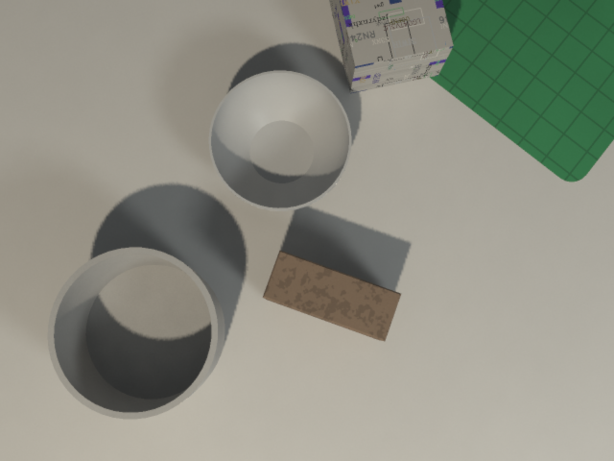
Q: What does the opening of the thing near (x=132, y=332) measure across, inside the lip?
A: Approx. 0.08 m
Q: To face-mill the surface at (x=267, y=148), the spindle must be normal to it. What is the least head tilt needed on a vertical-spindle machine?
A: Approx. 0 degrees
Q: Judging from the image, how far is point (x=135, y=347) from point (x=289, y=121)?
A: Approx. 0.16 m
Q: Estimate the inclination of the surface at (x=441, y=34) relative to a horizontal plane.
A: Approx. 0 degrees
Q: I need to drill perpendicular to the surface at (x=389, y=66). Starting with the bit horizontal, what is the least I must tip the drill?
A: Approx. 0 degrees
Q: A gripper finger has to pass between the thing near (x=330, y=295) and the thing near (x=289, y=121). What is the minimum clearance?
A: Approx. 0.02 m
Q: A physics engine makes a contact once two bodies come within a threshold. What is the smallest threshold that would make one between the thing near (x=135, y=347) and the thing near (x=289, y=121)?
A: Approx. 0.05 m
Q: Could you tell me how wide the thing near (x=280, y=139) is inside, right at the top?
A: Approx. 0.08 m
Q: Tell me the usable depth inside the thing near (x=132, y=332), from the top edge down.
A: Approx. 0.05 m
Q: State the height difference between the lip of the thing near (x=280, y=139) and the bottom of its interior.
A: Approx. 0.03 m
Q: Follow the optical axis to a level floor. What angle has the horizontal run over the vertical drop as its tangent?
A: Approx. 7 degrees
